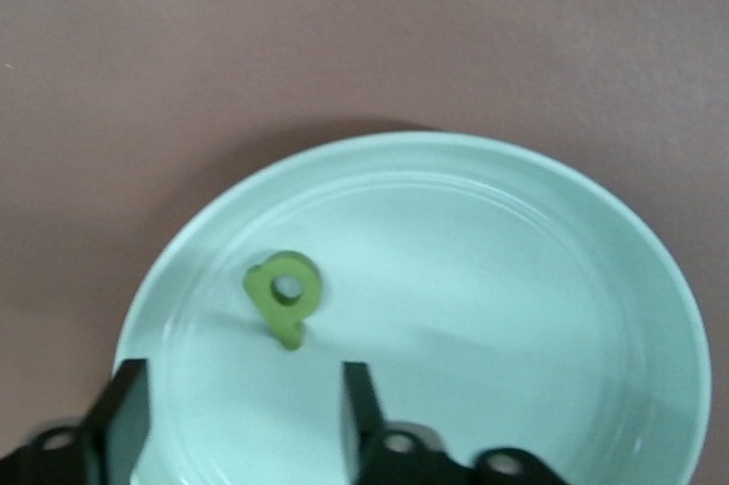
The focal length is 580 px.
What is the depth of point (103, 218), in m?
0.206
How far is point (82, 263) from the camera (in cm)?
21.0
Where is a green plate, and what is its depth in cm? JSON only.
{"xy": [517, 313], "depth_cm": 20.3}
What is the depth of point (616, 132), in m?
0.192
